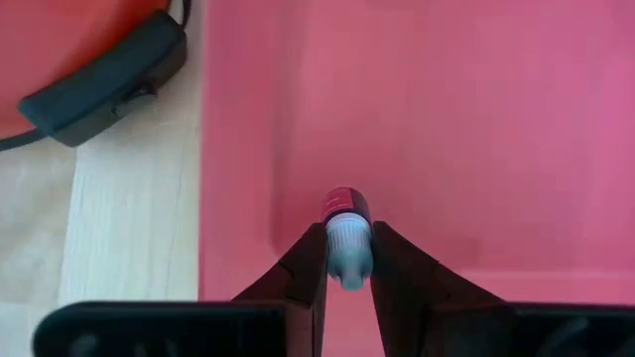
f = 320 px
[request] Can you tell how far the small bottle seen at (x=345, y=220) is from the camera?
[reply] Roughly 9.6 cm.
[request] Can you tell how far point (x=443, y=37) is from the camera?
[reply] Roughly 14.5 cm.
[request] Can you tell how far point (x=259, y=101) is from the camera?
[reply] Roughly 14.1 cm.
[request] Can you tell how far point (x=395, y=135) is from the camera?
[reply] Roughly 14.3 cm.
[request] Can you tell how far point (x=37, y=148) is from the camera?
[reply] Roughly 14.0 cm.
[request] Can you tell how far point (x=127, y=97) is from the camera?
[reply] Roughly 11.7 cm.
